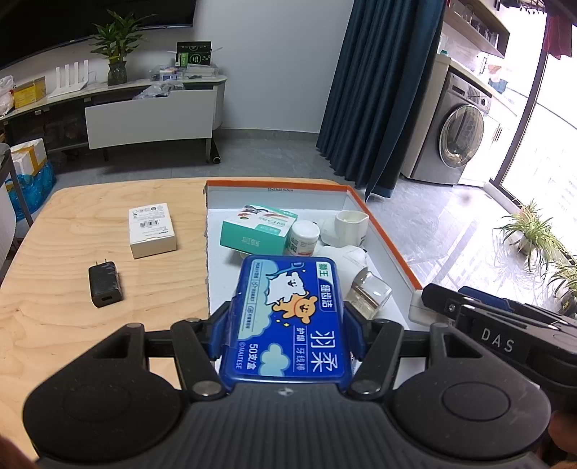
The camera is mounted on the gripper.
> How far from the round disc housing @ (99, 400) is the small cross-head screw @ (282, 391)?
5 cm
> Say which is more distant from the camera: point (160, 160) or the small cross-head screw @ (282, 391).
point (160, 160)
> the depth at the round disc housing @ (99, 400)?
4 cm
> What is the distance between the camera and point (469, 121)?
145 cm
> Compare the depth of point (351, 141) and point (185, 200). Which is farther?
point (351, 141)
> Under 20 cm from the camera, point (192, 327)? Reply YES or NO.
YES
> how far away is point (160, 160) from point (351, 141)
105 cm
